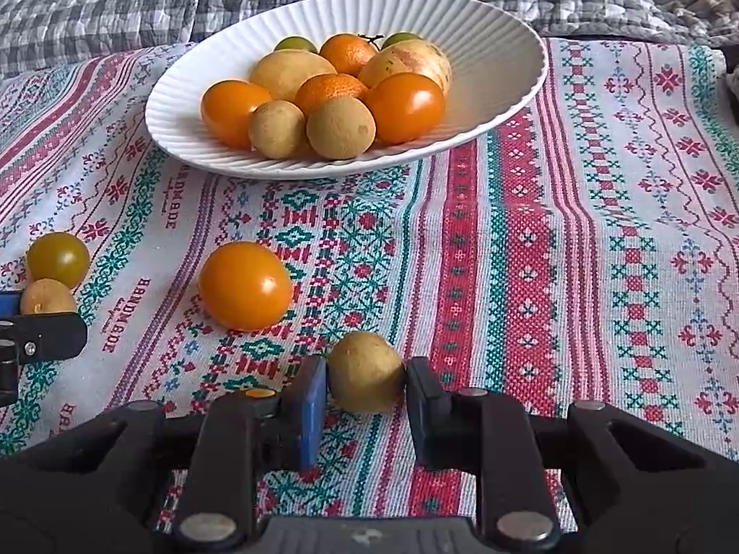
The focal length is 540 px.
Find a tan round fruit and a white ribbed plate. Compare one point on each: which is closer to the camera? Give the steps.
Tan round fruit: pixel (339, 131), depth ~ 21.2 cm
White ribbed plate: pixel (496, 53), depth ~ 27.8 cm
Compare the depths: 21.2 < 27.8
Closer: tan round fruit
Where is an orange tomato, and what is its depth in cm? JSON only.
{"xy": [407, 105], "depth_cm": 22.2}
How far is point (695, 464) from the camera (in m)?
0.07
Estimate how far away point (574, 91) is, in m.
0.29
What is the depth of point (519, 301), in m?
0.19
